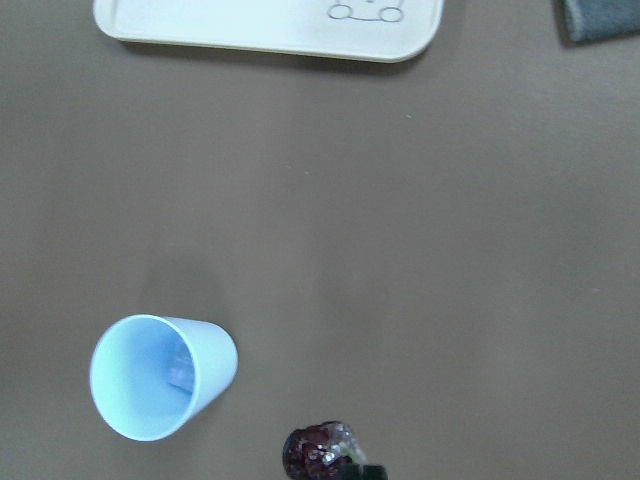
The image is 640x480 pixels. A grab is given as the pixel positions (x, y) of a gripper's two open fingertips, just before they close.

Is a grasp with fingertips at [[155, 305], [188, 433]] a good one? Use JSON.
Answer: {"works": true}

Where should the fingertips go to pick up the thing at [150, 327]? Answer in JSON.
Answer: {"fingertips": [[156, 304], [185, 434]]}

